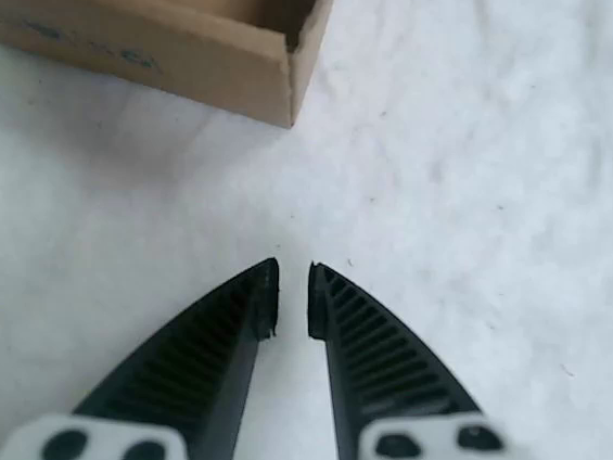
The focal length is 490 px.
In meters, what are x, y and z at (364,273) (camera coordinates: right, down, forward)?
(0.022, 0.017, 0.184)

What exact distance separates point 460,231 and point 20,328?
16.4 centimetres

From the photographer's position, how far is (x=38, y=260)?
0.177m

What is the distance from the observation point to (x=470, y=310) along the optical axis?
18.4cm

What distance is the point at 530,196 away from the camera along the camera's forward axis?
0.187m

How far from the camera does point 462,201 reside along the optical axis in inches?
7.35

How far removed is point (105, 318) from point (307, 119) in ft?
0.339

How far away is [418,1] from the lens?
0.619 feet

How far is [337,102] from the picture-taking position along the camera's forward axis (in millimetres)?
186

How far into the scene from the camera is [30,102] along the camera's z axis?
0.596 ft

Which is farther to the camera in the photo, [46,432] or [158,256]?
[158,256]

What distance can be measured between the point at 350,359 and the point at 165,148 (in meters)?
0.115

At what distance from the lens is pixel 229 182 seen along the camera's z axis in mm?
182

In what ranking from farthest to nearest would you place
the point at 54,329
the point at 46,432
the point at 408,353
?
the point at 54,329, the point at 408,353, the point at 46,432

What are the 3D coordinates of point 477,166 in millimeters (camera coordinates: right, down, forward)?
(66, -24, 188)

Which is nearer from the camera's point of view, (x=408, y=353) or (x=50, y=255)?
(x=408, y=353)

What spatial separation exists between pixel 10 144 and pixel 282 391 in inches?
5.28

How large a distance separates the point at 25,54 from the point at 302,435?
173 millimetres

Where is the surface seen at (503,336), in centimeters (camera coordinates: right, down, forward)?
(7.4, 4.0, 18.4)

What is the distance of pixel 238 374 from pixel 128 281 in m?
0.090

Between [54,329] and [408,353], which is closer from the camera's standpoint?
[408,353]

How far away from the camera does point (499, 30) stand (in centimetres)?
19.0

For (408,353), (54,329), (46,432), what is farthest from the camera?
(54,329)
